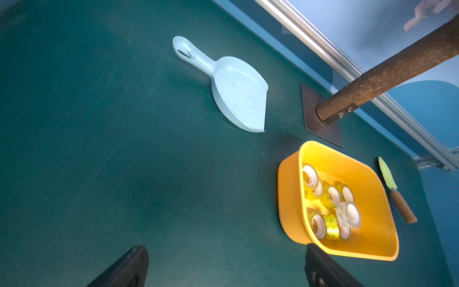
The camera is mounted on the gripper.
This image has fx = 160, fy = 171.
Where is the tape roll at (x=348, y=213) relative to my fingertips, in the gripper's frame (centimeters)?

22.2cm to the right; 13.7cm down; 15.3cm forward

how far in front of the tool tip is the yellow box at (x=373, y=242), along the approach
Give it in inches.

5.4in

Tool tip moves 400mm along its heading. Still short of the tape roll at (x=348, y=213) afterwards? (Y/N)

N

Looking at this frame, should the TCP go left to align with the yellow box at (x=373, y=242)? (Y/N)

N

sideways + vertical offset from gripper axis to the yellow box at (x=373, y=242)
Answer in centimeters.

27.8cm to the right; 18.9cm down

